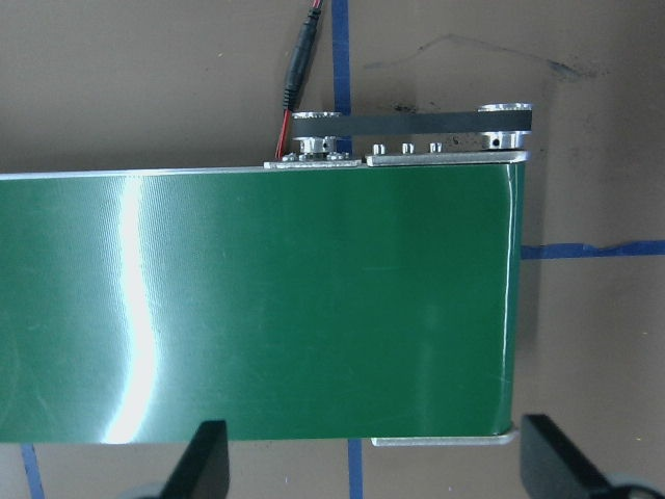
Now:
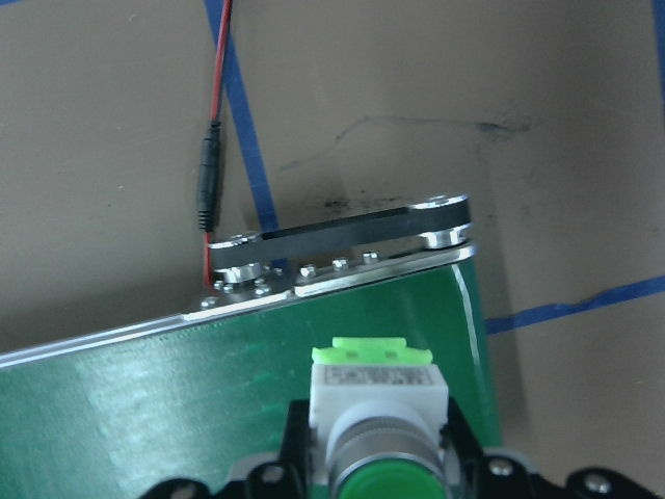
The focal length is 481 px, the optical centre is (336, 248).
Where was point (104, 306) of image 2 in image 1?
[184, 160]
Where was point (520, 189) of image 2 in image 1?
[575, 130]
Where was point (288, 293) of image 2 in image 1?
[359, 162]
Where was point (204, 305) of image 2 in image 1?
[283, 159]
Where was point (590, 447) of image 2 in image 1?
[583, 383]
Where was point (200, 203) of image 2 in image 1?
[287, 82]
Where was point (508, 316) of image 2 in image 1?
[538, 246]
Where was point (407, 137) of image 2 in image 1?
[484, 61]
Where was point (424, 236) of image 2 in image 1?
[486, 135]
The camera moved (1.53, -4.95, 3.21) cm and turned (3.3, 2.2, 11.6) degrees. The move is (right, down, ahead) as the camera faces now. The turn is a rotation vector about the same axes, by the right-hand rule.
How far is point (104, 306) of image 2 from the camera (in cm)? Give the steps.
In image 1: (184, 160)
Lens distortion: small
With the camera's turn undone = (184, 160) rotated by (-3.3, -2.2, -11.6) degrees = (153, 221)
Disparity in y = 221 − 306 = -85 px
Pixels from centre = 221 − 248 = -27 px
Depth = (focal length × move down − pixels from centre × move ahead) ÷ disparity = (481 × (-4.95) − (-27) × 3.21) ÷ (-85) = (-2380.95 − (-86.67)) ÷ (-85) = -2294.28 ÷ (-85) = 27.0 cm
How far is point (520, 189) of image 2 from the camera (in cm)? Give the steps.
In image 1: (575, 130)
Lens distortion: small
With the camera's turn undone = (575, 130) rotated by (-3.3, -2.2, -11.6) degrees = (524, 118)
Disparity in y = 118 − 189 = -71 px
Pixels from centre = 118 − 248 = -130 px
Depth = (focal length × move down − pixels from centre × move ahead) ÷ disparity = (481 × (-4.95) − (-130) × 3.21) ÷ (-71) = (-2380.95 − (-417.3)) ÷ (-71) = -1963.65 ÷ (-71) = 27.7 cm
